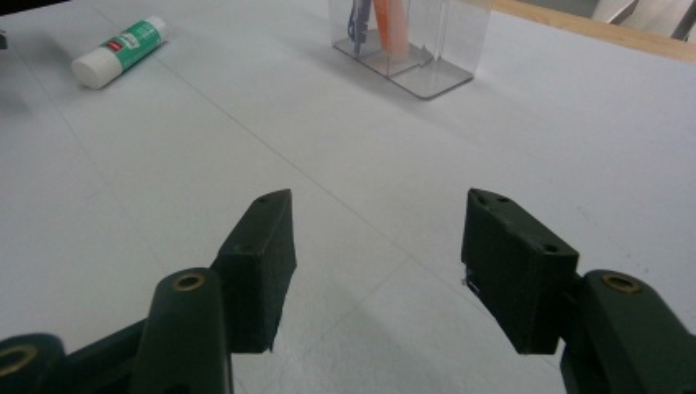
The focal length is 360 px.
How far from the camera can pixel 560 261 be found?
0.070 m

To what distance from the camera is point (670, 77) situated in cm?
27.2

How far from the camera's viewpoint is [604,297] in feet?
0.208

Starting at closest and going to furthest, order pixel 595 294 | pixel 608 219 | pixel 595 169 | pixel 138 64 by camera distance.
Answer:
1. pixel 595 294
2. pixel 608 219
3. pixel 595 169
4. pixel 138 64

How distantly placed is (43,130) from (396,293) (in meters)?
0.287

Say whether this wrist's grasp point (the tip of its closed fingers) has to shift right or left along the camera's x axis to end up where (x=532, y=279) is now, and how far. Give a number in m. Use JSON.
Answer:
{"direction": "right", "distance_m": 0.030}

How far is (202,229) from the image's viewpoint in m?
0.192

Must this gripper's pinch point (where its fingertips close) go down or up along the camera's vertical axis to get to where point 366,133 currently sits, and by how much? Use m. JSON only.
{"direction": "up", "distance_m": 0.051}

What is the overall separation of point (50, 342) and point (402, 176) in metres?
0.179

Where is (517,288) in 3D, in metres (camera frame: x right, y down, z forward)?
(0.038, 0.020, 0.079)

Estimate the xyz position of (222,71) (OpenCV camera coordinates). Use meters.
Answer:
(-0.109, -0.111, 0.311)

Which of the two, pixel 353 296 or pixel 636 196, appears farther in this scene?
pixel 636 196

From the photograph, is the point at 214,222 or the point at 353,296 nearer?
the point at 353,296

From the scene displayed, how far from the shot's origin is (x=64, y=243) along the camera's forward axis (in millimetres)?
189

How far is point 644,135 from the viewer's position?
0.751 ft

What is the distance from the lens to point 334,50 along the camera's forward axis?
12.90 inches

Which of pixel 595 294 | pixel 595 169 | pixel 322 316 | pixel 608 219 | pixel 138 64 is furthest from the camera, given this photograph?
pixel 138 64

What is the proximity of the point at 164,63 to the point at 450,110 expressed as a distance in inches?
10.29

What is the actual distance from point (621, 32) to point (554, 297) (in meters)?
0.436

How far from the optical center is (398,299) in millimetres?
160

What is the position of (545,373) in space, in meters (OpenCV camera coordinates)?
(0.077, 0.068, 0.137)

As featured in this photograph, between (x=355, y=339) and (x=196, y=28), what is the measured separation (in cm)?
36.8

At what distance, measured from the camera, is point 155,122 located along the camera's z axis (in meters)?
0.263

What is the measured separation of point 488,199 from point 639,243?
13.5 centimetres

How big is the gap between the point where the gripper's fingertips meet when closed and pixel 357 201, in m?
0.089

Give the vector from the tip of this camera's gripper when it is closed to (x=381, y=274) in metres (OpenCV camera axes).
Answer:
(0.008, 0.028, 0.057)
